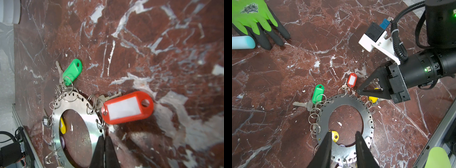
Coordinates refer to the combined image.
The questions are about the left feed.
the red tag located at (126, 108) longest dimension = 4.9 cm
